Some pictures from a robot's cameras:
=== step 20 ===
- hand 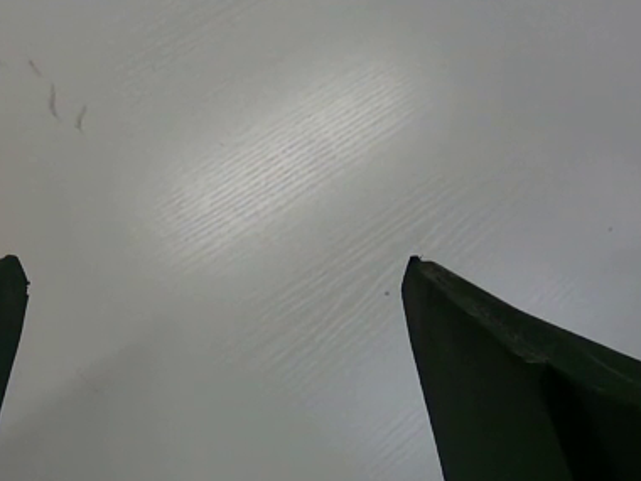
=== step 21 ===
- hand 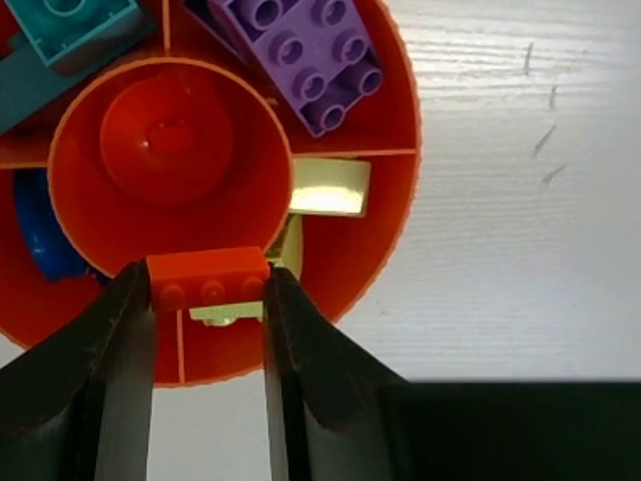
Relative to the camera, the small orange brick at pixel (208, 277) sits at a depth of 13 cm.
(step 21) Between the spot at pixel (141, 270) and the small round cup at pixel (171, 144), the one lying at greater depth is the small round cup at pixel (171, 144).
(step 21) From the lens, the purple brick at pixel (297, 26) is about 18 cm away.
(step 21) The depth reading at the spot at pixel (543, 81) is 31 cm.
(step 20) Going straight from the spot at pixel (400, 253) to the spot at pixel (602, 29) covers 22 cm.
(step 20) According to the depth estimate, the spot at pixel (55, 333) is 33 cm from the camera.
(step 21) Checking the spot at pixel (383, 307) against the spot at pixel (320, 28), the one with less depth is the spot at pixel (320, 28).
